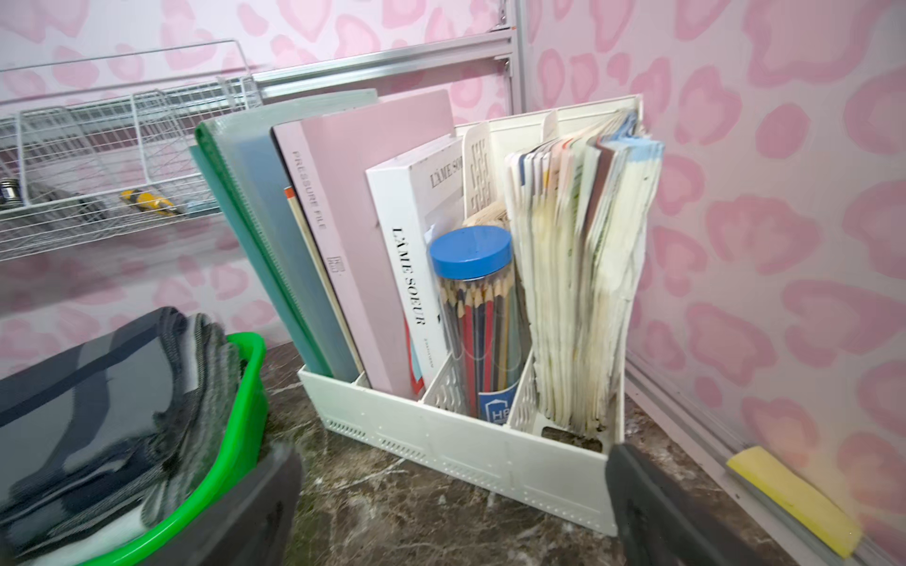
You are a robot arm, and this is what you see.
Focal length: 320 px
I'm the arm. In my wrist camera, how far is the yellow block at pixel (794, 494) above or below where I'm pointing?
187mm down
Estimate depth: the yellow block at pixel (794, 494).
274mm
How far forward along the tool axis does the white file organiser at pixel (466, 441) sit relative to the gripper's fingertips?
129mm
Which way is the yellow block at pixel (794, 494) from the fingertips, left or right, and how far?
298mm to the right
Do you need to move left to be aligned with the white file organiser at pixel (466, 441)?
no
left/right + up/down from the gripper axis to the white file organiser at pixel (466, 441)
14mm to the right, then 151mm down
